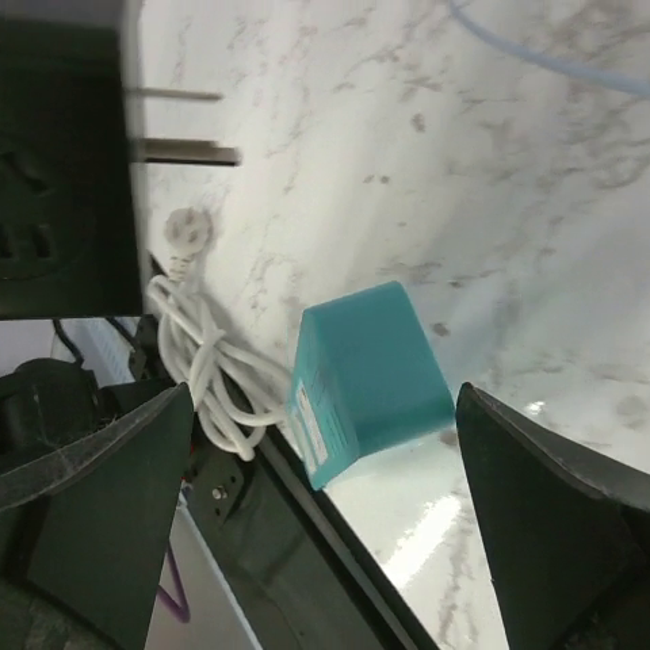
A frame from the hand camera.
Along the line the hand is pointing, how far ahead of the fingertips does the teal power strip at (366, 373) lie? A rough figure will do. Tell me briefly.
I'd say 1 cm.
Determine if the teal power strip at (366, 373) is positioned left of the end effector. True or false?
false
